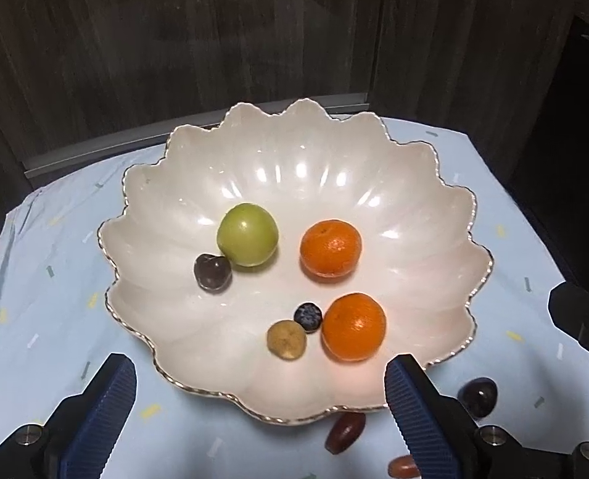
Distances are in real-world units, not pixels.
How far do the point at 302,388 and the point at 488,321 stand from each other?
0.169m

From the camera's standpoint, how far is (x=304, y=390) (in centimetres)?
23.6

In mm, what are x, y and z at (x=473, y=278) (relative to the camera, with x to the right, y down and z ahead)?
(128, 26, 249)

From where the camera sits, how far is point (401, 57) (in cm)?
55.3

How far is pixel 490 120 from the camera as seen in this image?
710 millimetres

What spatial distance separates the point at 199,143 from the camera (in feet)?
1.089

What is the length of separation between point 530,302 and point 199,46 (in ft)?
1.619

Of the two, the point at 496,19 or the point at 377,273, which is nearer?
the point at 377,273

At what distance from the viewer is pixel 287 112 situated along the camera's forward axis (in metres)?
0.354

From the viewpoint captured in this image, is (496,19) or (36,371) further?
(496,19)

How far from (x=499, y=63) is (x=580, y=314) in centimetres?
67.4

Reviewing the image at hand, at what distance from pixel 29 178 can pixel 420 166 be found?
23.02 inches

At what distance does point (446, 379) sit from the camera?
257 millimetres

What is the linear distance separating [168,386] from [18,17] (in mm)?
477

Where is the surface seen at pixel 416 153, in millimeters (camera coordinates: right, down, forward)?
(111, -78, 326)

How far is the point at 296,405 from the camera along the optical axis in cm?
20.4

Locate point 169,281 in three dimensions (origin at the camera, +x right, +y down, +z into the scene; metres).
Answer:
(-0.098, 0.033, 0.284)

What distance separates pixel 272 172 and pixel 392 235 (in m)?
0.127

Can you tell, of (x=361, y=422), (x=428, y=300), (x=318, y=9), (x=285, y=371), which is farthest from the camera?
(x=318, y=9)

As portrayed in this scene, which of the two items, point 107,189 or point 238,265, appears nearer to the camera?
point 238,265

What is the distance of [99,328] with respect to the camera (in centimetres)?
27.1

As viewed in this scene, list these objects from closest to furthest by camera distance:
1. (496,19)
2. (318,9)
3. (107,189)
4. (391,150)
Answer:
1. (391,150)
2. (107,189)
3. (318,9)
4. (496,19)

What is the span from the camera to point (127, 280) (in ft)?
0.806
